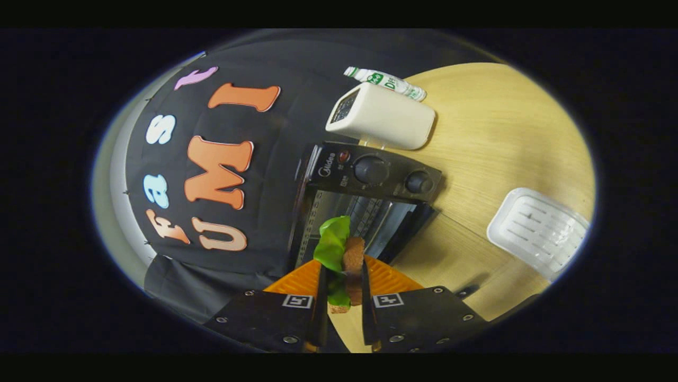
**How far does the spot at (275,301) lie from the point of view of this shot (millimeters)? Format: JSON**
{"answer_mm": 67}

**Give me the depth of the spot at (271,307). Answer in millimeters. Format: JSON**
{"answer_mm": 59}

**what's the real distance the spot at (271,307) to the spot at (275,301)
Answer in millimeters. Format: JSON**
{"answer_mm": 8}

